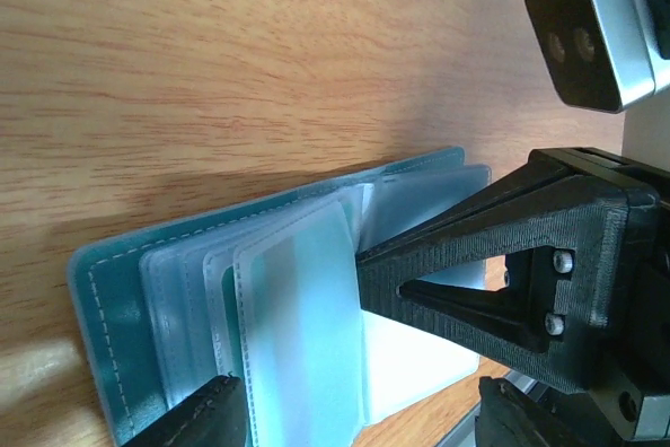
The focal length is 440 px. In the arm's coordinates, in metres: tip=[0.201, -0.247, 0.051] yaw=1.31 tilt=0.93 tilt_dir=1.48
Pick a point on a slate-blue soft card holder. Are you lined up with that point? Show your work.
Slate-blue soft card holder: pixel (104, 275)
Where the gripper would land if it went straight down: (281, 361)
Offset right in the picture ≈ -0.032 m
Offset up in the picture ≈ 0.029 m
Picture right, in the arm's axes = (cos(yaw), sin(yaw)) = (cos(1.31), sin(1.31)) = (0.258, 0.966)
Picture up, in the arm's axes = (-sin(yaw), cos(yaw)) = (-0.966, 0.258)
Move = offset right * picture right + offset up * picture up = -0.032 * (0.258, 0.966) + 0.029 * (-0.966, 0.258) = (-0.036, -0.023) m
Target = tip + move = (0.201, -0.247) + (-0.036, -0.023) = (0.165, -0.270) m
Length of the move = sqrt((-0.036)^2 + (-0.023)^2) = 0.043 m
Lined up (within 0.02 m)? 0.043 >= 0.02, so no
